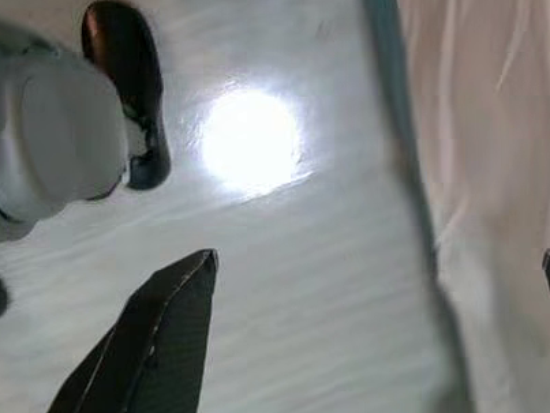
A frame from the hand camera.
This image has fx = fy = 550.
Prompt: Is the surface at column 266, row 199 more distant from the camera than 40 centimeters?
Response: yes

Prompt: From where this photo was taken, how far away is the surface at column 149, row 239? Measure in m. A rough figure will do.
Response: roughly 0.67 meters

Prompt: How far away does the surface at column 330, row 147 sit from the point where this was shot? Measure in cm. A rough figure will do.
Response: roughly 62 centimeters

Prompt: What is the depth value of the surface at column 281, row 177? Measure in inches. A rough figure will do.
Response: roughly 25 inches

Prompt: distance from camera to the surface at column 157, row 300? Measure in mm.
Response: roughly 88 millimeters

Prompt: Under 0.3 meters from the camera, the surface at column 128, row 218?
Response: no

